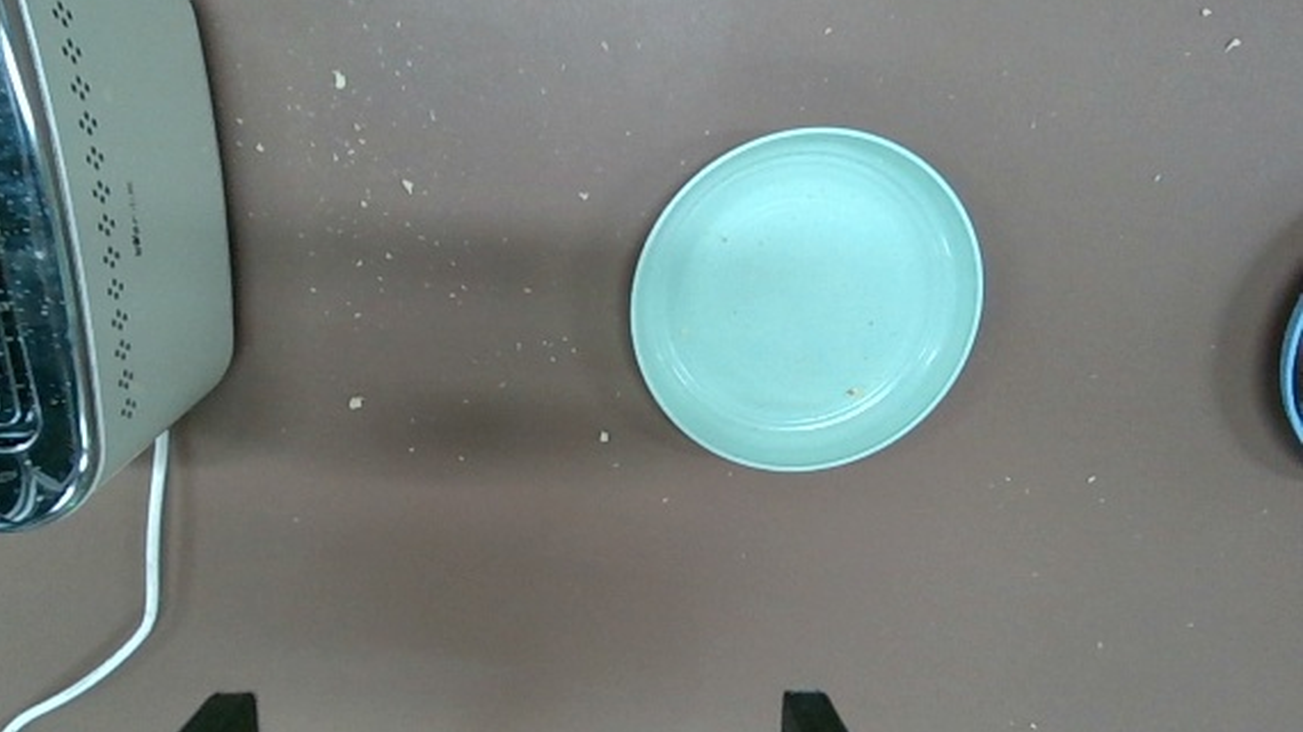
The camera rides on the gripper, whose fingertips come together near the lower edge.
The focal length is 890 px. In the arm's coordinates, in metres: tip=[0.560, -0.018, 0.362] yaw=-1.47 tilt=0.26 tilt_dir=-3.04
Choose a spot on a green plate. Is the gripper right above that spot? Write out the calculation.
Green plate: at (808, 284)
Spot straight below the gripper: (558, 263)
Gap right in the image ~ 0.144 m
Gap up in the image ~ -0.015 m
Image right, in the arm's axes = (cos(yaw), sin(yaw)) = (cos(-1.47), sin(-1.47)) = (0.101, -0.995)
Image up, in the arm's axes = (-sin(yaw), cos(yaw)) = (0.995, 0.101)
Move = gap right * image right + gap up * image up = 0.144 * (0.101, -0.995) + (-0.015) * (0.995, 0.101) = (0.000, -0.145) m
Goal = tip + move = (0.560, -0.018) + (0.000, -0.145) = (0.560, -0.163) m
Distance to move = sqrt(0.000**2 + (-0.145)**2) = 0.145 m
Lined up (within 0.02 m)? 0.145 >= 0.02, so no
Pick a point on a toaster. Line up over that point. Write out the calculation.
Toaster: at (35, 261)
Spot straight below the gripper: (558, 263)
Gap right in the image ~ -0.188 m
Gap up in the image ~ 0.046 m
Image right, in the arm's axes = (cos(yaw), sin(yaw)) = (cos(-1.47), sin(-1.47)) = (0.101, -0.995)
Image up, in the arm's axes = (-sin(yaw), cos(yaw)) = (0.995, 0.101)
Move = gap right * image right + gap up * image up = -0.188 * (0.101, -0.995) + 0.046 * (0.995, 0.101) = (0.027, 0.192) m
Goal = tip + move = (0.560, -0.018) + (0.027, 0.192) = (0.587, 0.174) m
Distance to move = sqrt(0.027**2 + 0.192**2) = 0.194 m
Lined up to begin with (within 0.02 m)? 0.194 >= 0.02, so no
